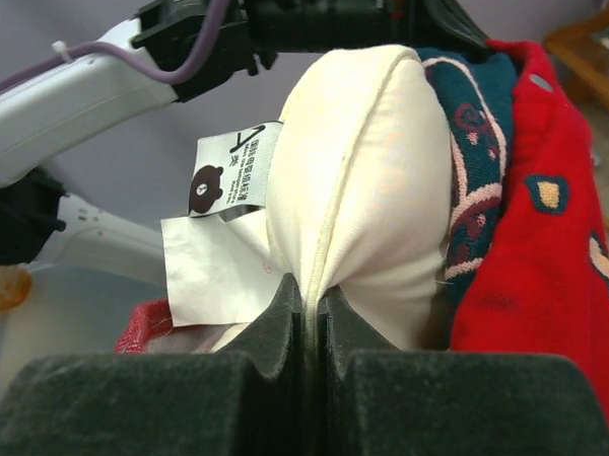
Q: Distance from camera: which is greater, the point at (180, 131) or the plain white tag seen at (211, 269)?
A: The point at (180, 131)
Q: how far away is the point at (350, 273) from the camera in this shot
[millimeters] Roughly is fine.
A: About 125 millimeters
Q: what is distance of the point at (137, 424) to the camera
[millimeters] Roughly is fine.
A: About 31 millimeters
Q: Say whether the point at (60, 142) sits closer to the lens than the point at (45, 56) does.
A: Yes
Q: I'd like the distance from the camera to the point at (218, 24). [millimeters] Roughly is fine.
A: About 287 millimeters
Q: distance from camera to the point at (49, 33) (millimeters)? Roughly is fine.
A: About 556 millimeters
